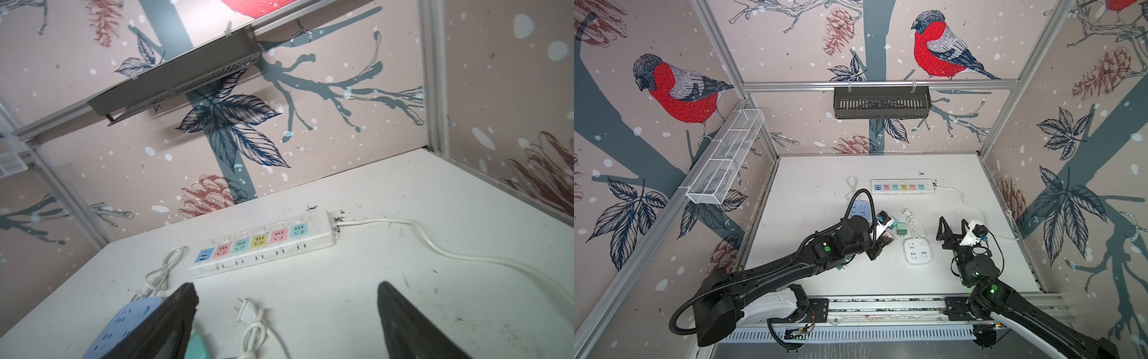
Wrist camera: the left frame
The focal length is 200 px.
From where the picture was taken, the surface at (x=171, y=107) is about 619 mm away.
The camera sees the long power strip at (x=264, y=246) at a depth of 389 mm.
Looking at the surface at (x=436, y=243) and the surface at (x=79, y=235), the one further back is the surface at (x=79, y=235).
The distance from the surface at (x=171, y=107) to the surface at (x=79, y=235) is 574 mm.
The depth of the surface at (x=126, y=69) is 582 mm.
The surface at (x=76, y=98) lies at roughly 609 mm from the camera.
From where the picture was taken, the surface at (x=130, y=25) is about 544 mm away.
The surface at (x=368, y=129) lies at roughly 605 mm from the camera.
